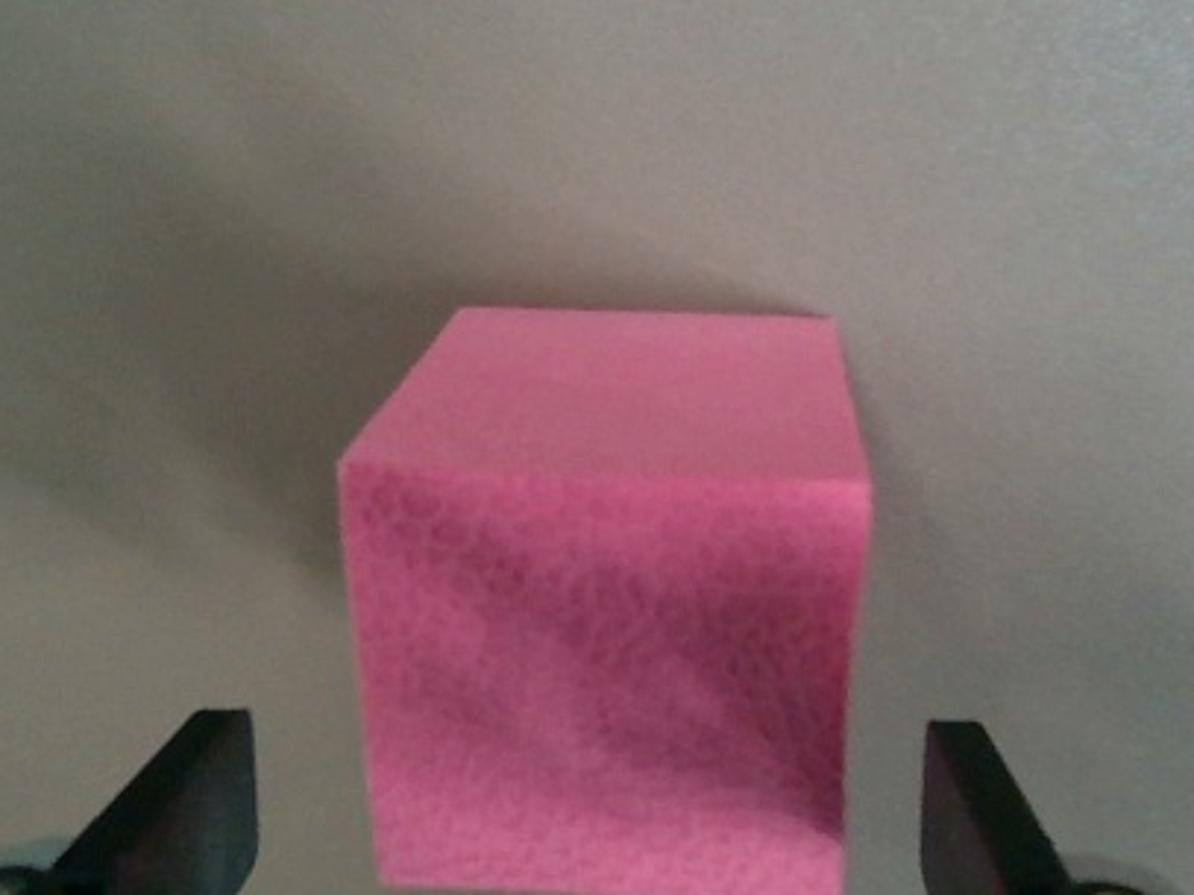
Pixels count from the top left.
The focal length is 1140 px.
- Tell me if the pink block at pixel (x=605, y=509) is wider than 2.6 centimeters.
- Yes.
